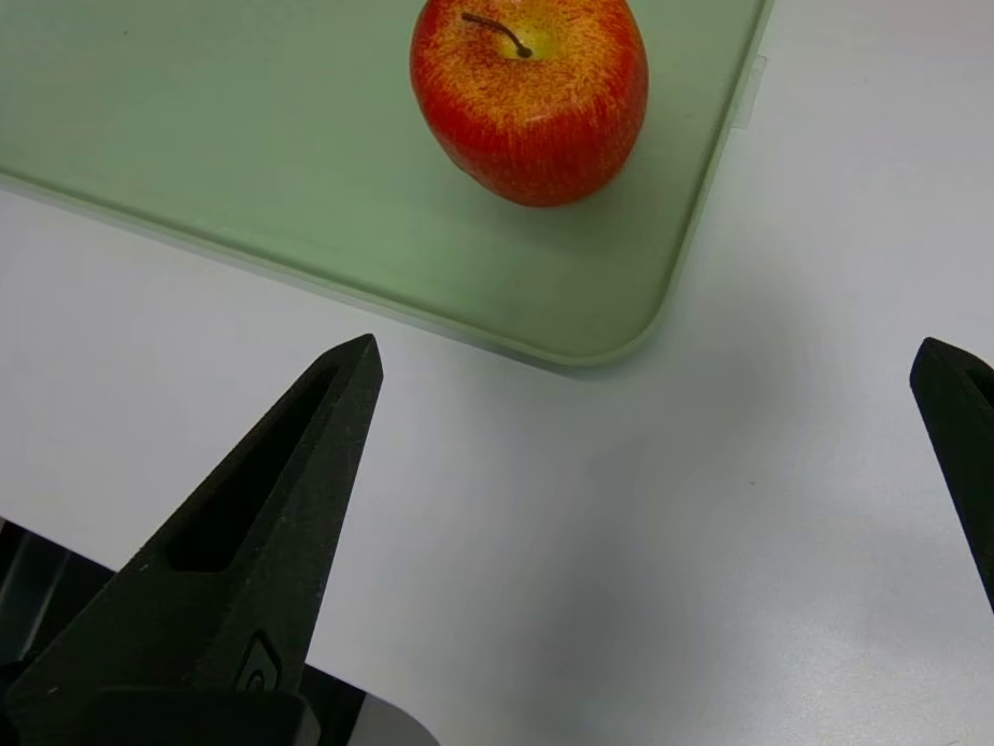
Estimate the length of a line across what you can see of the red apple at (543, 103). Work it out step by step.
True size ≈ 7.3 cm
Edges: (419, 103), (645, 103)
Size in the image = 645 − 419 = 226 px
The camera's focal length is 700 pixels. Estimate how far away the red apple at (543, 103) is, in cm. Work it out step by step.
Depth = focal length × true size / size in the image = 700 × 7.3 / 226 = 22.6 cm
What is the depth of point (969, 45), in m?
0.26
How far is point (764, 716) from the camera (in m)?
0.24
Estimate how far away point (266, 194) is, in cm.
30.2
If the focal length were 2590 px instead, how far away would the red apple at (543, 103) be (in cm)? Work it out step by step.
Depth = focal length × true size / size in the image = 2590 × 7.3 / 226 = 83.7 cm
